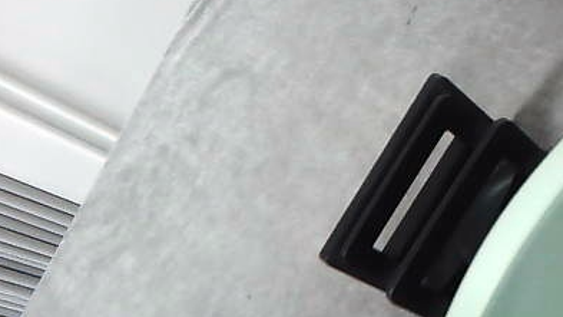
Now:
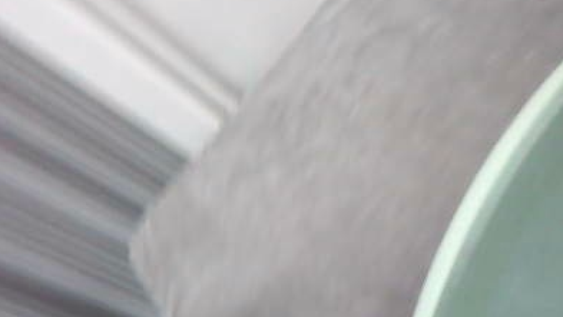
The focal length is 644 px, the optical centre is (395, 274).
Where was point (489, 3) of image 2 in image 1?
[323, 27]
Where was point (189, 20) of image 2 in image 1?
[84, 77]
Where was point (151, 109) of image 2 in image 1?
[64, 176]
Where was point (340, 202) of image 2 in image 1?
[193, 287]
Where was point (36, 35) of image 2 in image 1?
out of view
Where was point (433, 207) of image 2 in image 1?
[283, 284]
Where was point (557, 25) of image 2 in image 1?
[393, 43]
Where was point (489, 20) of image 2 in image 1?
[325, 47]
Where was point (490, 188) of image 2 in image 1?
moved
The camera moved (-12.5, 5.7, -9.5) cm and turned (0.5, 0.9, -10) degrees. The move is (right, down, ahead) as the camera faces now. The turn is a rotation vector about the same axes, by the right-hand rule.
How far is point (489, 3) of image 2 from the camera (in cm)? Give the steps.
Match in image 1: (323, 27)
Lens distortion: small
With the camera's turn undone = (323, 27) rotated by (-0.5, -0.9, 10) degrees = (356, 23)
Disparity in x = 356 − 489 = -133 px
Pixels from centre = 356 − 395 = -39 px
Depth = (focal length × move right − pixels from centre × move ahead) / disparity = (644 × (-12.5) − (-39) × (-9.5)) / (-133) = (-8050 − 370.5) / (-133) = -8420.5 / (-133) = 63.3 cm
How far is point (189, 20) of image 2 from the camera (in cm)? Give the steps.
Match in image 1: (84, 77)
Lens distortion: small
With the camera's turn undone = (84, 77) rotated by (-0.5, -0.9, 10) degrees = (111, 30)
Disparity in x = 111 − 189 = -78 px
Pixels from centre = 111 − 395 = -284 px
Depth = (focal length × move right − pixels from centre × move ahead) / disparity = (644 × (-12.5) − (-284) × (-9.5)) / (-78) = (-8050 − 2698) / (-78) = -10748 / (-78) = 137.8 cm
